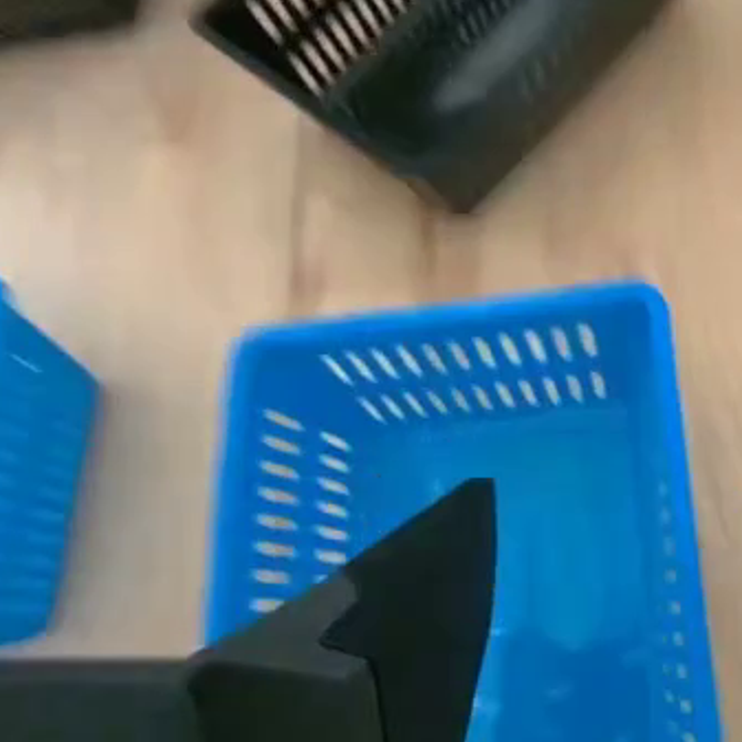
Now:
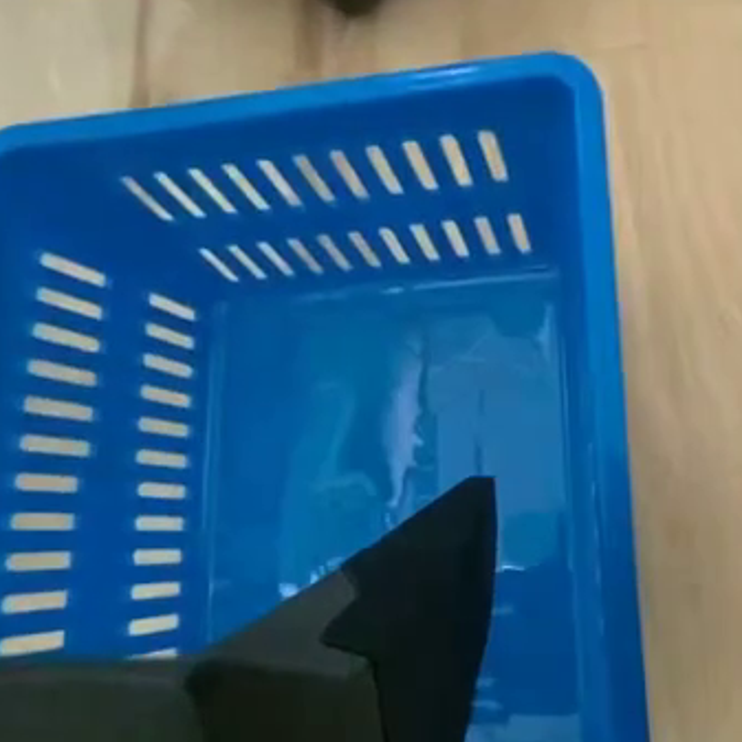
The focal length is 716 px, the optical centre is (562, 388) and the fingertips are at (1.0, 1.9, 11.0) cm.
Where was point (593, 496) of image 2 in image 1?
[662, 573]
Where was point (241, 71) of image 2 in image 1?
[374, 255]
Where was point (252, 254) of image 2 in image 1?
[398, 402]
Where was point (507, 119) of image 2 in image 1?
[601, 320]
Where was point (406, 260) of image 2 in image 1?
[512, 405]
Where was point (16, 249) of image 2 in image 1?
[252, 409]
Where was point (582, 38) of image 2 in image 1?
[635, 232]
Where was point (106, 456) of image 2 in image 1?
[302, 556]
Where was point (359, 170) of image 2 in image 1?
[492, 350]
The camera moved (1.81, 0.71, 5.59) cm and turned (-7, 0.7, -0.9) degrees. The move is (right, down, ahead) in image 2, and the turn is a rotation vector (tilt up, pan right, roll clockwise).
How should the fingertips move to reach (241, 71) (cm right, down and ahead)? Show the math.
Same point in image 1: (374, 255)
Lens distortion: small
With the camera's turn undone = (374, 255) rotated by (7, -0.7, 0.9) degrees = (361, 158)
Disparity in x = 361 - 241 = 120 px
Pixels from centre = 361 - 562 = -201 px
Depth = (focal length × move right - pixels from centre × move ahead) / disparity = (716 × 1.81 - (-201) × 5.59) / 120 = (1295.96 - (-1123.59)) / 120 = 2419.55 / 120 = 20.2 cm
Right of the camera ≈ -9.2 cm
Down from the camera ≈ -9.1 cm
From the fingertips = (right, down, depth) - fingertips = (-9.2, -9.1, 20.2) - (1.0, 1.9, 11.0) = (-10.2, -11.0, 9.2) cm
Would the fingertips close on that exact spot? no
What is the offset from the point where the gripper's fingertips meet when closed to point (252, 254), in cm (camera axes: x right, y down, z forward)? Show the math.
Same point in image 1: (398, 402)
Lens distortion: small
With the camera's turn undone = (398, 402) rotated by (7, -0.7, 0.9) degrees = (388, 312)
Disparity in x = 388 - 252 = 136 px
Pixels from centre = 388 - 562 = -174 px
Depth = (focal length × move right - pixels from centre × move ahead) / disparity = (716 × 1.81 - (-174) × 5.59) / 136 = (1295.96 - (-972.66)) / 136 = 2268.62 / 136 = 16.7 cm
Right of the camera = (x - centre x) × depth / focal length = (252 - 562) × 16.7 / 716 = -7.2 cm
Down from the camera = (y - centre y) × depth / focal length = (254 - 388) × 16.7 / 716 = -3.1 cm
From the fingertips = (right, down, depth) - fingertips = (-7.2, -3.1, 16.7) - (1.0, 1.9, 11.0) = (-8.2, -5.0, 5.7) cm
Would the fingertips close on that exact spot? no
